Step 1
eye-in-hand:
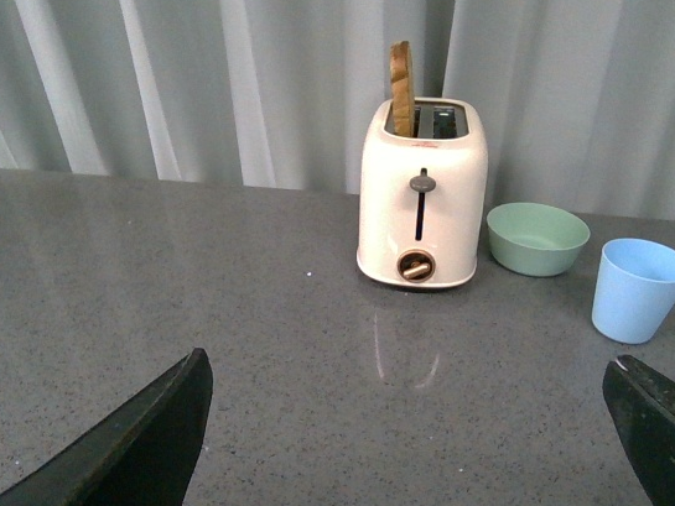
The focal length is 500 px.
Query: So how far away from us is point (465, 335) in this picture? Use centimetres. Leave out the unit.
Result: 48.0
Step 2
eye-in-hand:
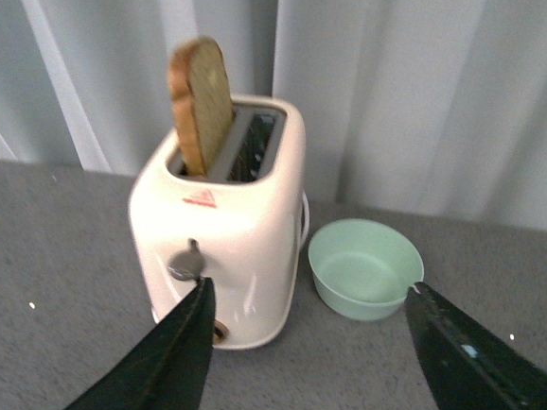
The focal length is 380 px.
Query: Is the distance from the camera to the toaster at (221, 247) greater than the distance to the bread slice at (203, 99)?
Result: No
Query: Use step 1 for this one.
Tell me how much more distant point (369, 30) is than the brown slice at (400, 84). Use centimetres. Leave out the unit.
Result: 12.4
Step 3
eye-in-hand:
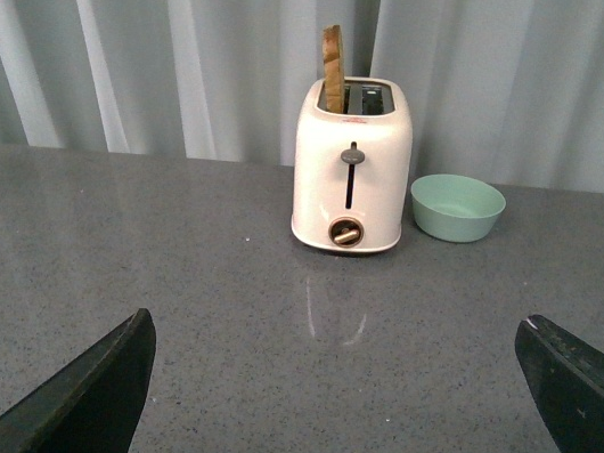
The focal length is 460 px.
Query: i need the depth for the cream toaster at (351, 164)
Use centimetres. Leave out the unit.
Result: 47.0
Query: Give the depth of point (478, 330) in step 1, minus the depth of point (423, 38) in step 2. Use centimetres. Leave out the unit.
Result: 9.6
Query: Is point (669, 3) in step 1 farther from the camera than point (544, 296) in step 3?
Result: Yes
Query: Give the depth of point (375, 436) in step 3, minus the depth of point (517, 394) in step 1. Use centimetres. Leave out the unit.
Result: -6.7
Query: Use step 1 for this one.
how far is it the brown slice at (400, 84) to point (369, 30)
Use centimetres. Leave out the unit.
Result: 16.8
